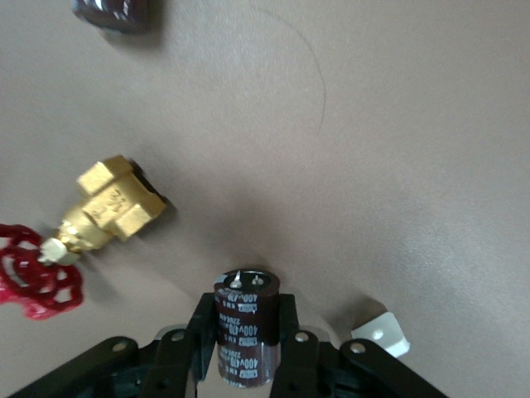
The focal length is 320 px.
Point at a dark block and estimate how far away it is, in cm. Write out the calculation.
Position in the image: (117, 12)
Opposite edges: (77, 17), (147, 17)
Size in the image = 147 - 77 = 70 px
Actual size ~ 2.7 cm
Distance from the camera = focal length * actual size / size in the image = 320 * 2.7 / 70 = 12.3 cm
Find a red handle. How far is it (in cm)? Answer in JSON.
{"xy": [33, 278], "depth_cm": 14.1}
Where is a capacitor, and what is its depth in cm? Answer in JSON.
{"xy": [247, 327], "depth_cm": 13.4}
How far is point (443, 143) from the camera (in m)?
0.155
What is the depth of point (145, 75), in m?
0.152
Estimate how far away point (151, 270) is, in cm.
17.3
